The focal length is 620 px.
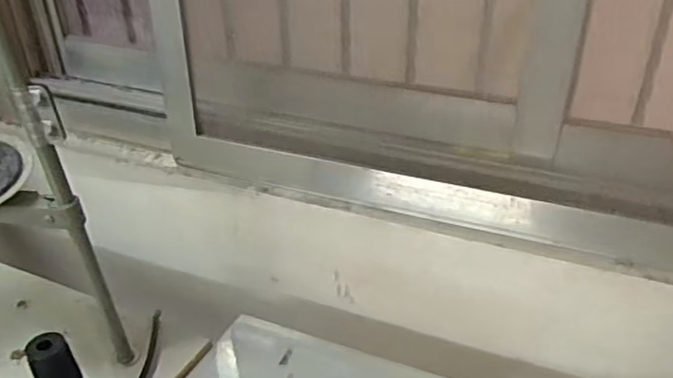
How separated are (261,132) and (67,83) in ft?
1.340

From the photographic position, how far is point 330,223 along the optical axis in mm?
747

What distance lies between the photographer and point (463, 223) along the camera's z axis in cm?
69.3

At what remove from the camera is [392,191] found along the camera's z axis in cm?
72.7

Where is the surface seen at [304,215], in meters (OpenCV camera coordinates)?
(-0.039, 0.035, 0.764)

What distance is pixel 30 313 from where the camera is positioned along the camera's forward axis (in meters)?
0.775

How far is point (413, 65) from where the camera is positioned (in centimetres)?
86.5

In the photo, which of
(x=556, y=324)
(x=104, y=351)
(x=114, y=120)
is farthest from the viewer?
(x=114, y=120)

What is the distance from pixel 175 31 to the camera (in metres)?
0.777

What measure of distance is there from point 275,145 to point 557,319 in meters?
0.403

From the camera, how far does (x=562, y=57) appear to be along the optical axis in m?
0.633

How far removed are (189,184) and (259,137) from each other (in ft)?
0.394

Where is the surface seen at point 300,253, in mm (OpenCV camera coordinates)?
(-47, 86, 805)

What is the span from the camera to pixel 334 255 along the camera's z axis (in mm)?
774

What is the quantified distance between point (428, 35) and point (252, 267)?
0.387 meters

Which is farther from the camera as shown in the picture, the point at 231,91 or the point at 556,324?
the point at 231,91

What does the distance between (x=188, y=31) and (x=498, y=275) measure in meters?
0.474

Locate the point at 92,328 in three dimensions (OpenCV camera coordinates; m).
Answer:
(-0.314, 0.182, 0.789)

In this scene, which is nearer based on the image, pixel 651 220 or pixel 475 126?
pixel 651 220

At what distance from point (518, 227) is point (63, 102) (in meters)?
0.742

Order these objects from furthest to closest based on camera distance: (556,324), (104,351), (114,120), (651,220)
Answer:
1. (114,120)
2. (104,351)
3. (556,324)
4. (651,220)

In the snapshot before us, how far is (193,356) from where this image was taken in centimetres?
67.4
